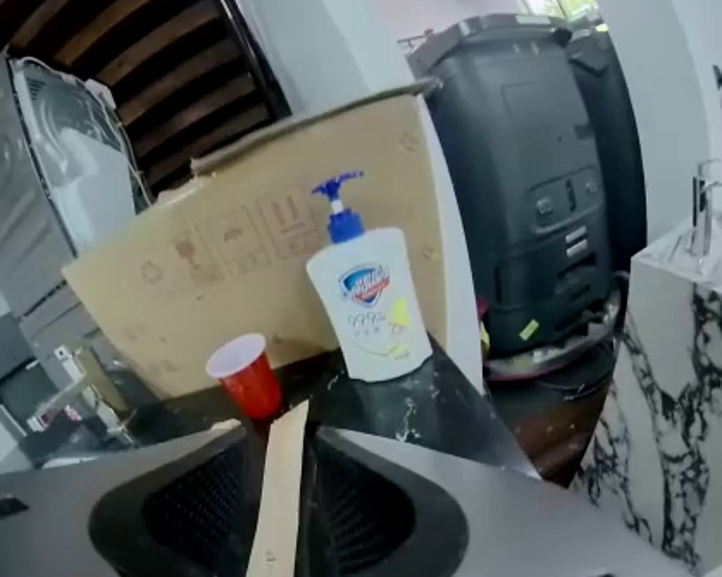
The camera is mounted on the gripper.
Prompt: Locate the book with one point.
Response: I'd need a view that shows the book, and this one doesn't.

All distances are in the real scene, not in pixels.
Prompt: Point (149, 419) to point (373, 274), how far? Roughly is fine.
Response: Around 41 cm.

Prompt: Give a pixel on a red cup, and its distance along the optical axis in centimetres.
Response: (245, 376), 23 cm

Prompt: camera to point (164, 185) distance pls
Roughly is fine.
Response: Point (164, 185) sits about 167 cm away.

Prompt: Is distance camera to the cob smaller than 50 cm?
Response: I can't find the cob in this picture.

